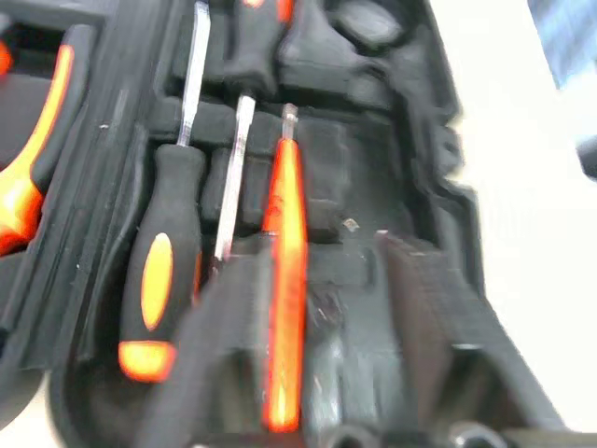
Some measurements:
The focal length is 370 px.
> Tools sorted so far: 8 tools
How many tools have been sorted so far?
8 tools
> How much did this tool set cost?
Can't tell from the photo.
> Who is nearer to the camera, the point at (317, 15) or the small orange tester screwdriver seen at (284, 281)? Reply in plain English.
The small orange tester screwdriver seen at (284, 281) is nearer the lens.
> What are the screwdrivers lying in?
A black tool case.
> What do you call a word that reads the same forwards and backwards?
A palindrome.
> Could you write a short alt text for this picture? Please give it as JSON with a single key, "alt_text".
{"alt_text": "Open black tool case holding orange and black hand tools, with blurry dark gripper fingers in the foreground"}
> For the log: distance between the small orange tester screwdriver seen at (284, 281) and the point at (562, 343)? No need to be exact. Reply in plain English.
It comes to 12 centimeters.
